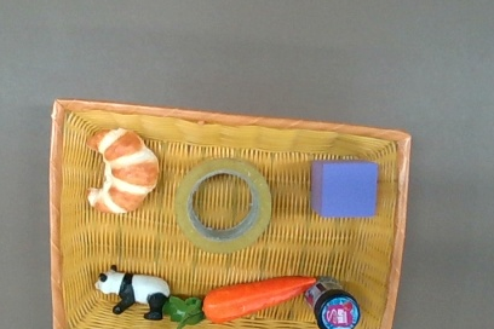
(1) If some code reports x(the croissant toy at (130, 161)) > x(the tape at (229, 240)) for this photo, which way across the image, right or left, does its x-axis run?
[A] right [B] left
Solution: [B]
(2) From the camera's view, is it untrue that the tape at (229, 240) is not to the left of the croissant toy at (130, 161)?
[A] yes [B] no
Solution: [B]
(3) Select true or false: the basket at (358, 252) would be the shorter one if set beside the tape at (229, 240).
[A] true [B] false
Solution: [B]
